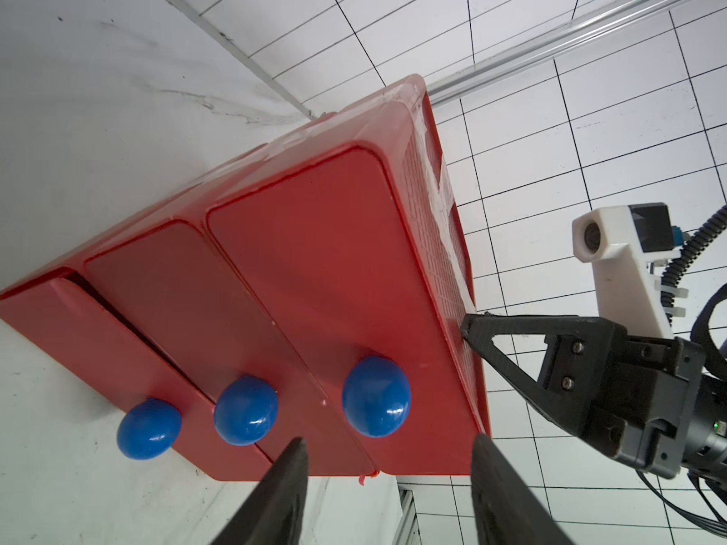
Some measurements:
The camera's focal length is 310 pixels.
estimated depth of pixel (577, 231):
215 mm
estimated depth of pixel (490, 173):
562 mm
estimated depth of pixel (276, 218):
110 mm
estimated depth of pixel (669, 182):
453 mm
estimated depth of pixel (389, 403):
124 mm
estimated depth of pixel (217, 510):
255 mm
